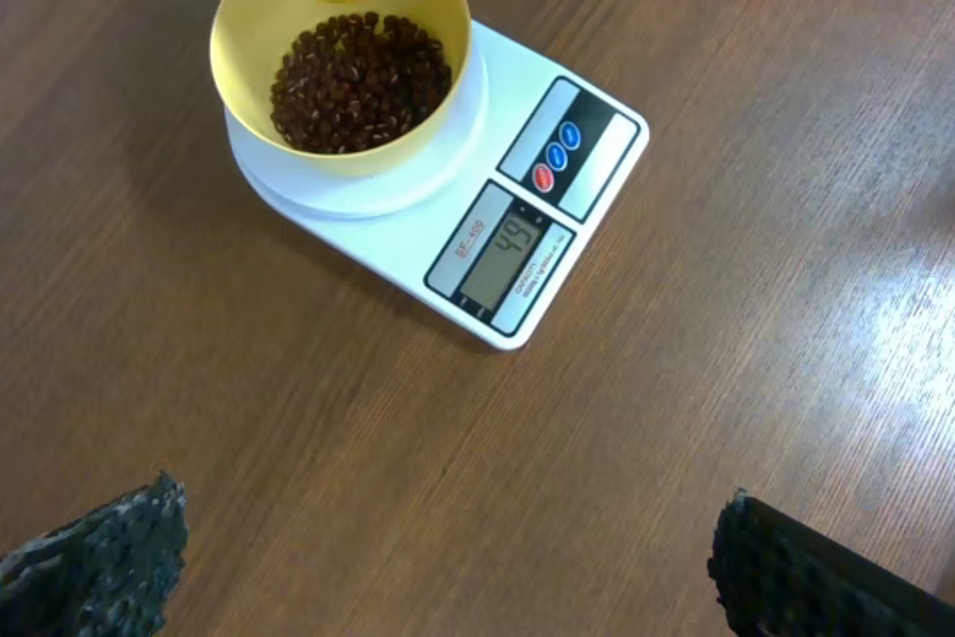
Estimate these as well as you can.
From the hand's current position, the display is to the right.
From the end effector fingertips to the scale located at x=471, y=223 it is 22.5 cm.
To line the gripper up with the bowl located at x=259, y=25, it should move 9.9 cm left and 7.9 cm up.
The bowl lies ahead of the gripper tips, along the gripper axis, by 24.6 cm.
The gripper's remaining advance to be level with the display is 22.1 cm.
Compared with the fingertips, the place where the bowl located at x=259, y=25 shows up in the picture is higher.
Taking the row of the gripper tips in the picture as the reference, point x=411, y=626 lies below it.
